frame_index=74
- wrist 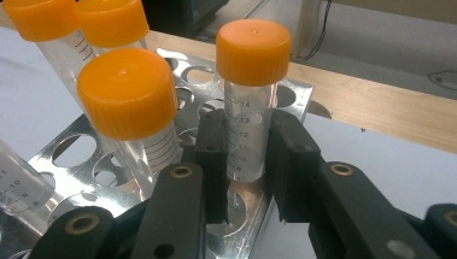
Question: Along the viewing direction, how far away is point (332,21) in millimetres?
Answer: 1801 millimetres

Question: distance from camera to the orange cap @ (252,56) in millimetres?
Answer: 61 millimetres

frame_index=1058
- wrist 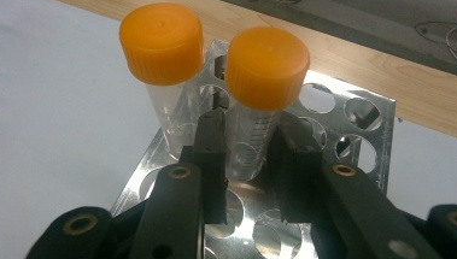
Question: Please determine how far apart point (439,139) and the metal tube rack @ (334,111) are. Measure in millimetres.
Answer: 151 millimetres

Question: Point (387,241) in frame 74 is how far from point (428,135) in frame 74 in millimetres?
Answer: 247 millimetres

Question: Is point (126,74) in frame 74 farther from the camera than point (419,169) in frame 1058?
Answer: no

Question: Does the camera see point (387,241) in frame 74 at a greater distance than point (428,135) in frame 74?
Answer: no

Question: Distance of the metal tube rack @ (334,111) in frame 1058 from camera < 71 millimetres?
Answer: no

